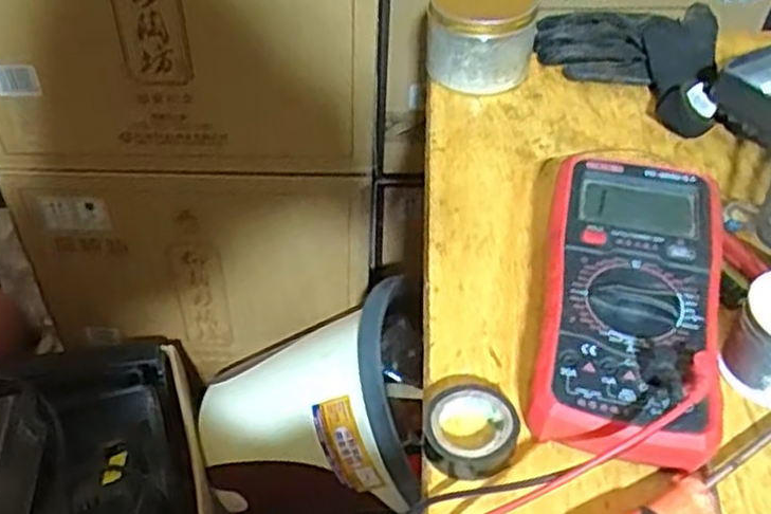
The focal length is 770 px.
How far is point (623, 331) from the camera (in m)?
0.392
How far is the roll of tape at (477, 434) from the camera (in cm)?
39.0
